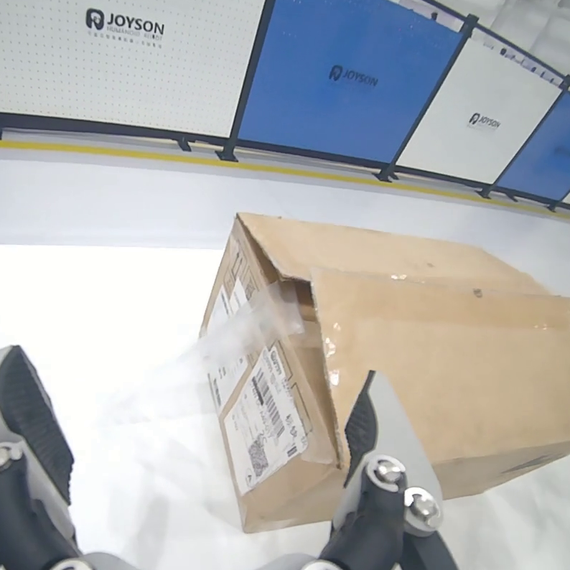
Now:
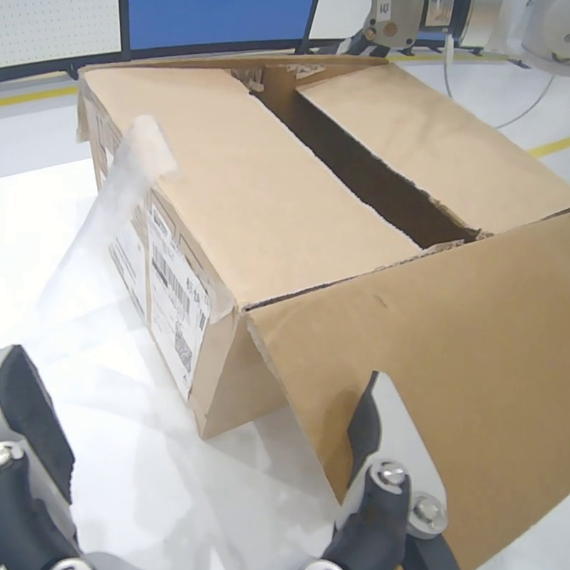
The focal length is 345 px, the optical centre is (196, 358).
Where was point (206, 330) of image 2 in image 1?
[293, 459]
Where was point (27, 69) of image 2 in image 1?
[145, 131]
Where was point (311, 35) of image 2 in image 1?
[398, 162]
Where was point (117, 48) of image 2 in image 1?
[226, 134]
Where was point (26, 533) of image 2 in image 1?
on the gripper
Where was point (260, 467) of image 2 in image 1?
hidden
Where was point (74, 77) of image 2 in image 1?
[182, 147]
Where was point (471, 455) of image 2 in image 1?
out of view
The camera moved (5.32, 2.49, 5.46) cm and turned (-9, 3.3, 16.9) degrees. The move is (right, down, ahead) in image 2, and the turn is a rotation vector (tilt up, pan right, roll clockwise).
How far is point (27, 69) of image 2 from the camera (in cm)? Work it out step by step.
Match in image 1: (145, 131)
Lens distortion: too large to triangulate
Estimated depth ≈ 183.9 cm
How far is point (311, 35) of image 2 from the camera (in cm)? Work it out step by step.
Match in image 1: (398, 162)
Lens distortion: too large to triangulate
Estimated depth ≈ 252.0 cm
